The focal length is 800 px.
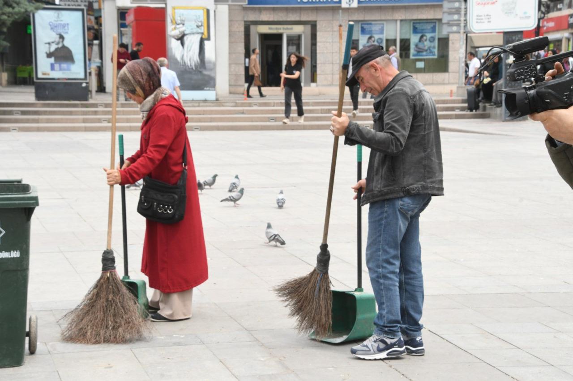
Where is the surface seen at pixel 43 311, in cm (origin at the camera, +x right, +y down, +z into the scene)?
(-167, 83, 548)

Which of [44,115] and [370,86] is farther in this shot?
[44,115]

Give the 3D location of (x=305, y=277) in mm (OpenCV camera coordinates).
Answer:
(116, 539, 4961)

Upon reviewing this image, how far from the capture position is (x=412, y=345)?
461 cm

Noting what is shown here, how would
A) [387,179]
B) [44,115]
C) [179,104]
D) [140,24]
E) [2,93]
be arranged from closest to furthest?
[387,179]
[179,104]
[44,115]
[140,24]
[2,93]

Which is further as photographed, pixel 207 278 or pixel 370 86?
pixel 207 278

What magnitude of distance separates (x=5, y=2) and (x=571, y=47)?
26.6m

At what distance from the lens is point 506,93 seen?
2904 millimetres

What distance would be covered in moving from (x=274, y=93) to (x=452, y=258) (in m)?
24.4

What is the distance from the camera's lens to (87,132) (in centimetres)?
1998

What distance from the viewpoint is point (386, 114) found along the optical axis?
435 centimetres

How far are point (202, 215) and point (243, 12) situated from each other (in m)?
23.4

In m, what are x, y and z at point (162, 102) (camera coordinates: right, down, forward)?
(-0.80, -0.57, 5.16)

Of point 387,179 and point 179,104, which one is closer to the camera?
point 387,179

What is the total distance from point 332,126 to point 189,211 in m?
1.32

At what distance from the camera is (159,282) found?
5.27 metres

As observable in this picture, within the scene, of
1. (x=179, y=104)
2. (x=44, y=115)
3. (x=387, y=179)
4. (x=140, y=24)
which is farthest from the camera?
(x=140, y=24)

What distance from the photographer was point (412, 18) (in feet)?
105

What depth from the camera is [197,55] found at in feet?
75.8

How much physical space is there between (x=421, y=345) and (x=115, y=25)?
26.7m

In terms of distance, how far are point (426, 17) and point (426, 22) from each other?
0.25 metres

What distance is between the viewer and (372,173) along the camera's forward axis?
4.52 meters

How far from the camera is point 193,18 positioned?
75.6 feet
